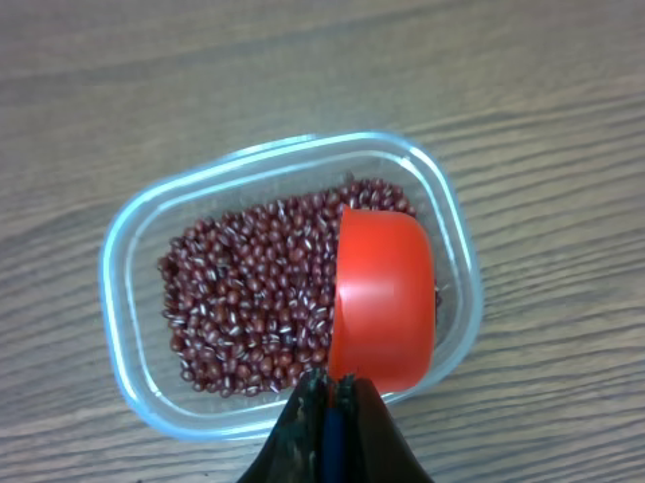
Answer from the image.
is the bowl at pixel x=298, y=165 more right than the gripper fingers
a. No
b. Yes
a.

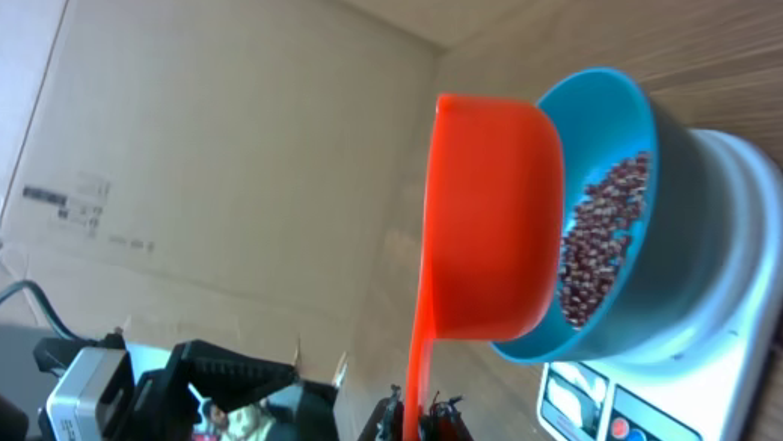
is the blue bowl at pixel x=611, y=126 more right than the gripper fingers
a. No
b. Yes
b.

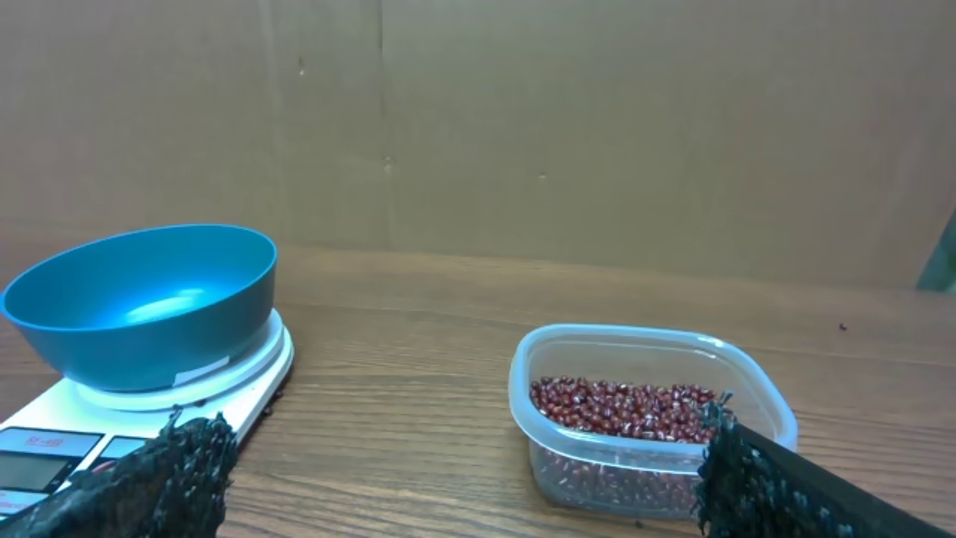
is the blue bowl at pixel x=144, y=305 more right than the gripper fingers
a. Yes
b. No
b.

